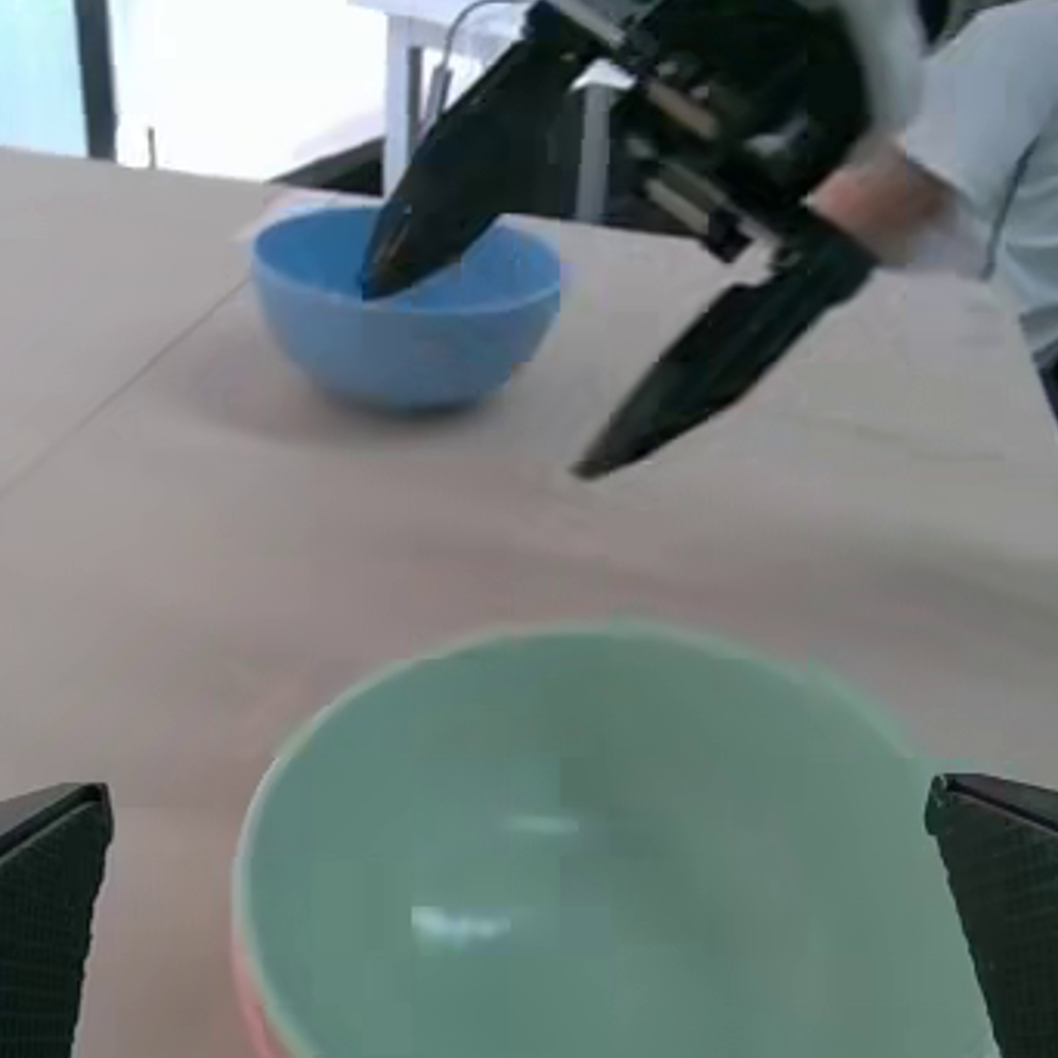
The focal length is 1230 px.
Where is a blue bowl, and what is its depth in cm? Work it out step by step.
Location: (443, 344)
Opposite edges: (257, 292), (545, 331)
Span in the image = √((545 − 257)² + (331 − 292)²) = 291 px
Actual span ≈ 10.8 cm
Distance from the camera = focal length × actual span ÷ span in the image = 1230 × 10.8 ÷ 291 = 45.6 cm
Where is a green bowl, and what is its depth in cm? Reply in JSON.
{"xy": [601, 932], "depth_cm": 25.9}
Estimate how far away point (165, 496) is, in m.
0.425
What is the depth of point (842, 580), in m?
0.406
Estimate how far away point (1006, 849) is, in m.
0.091
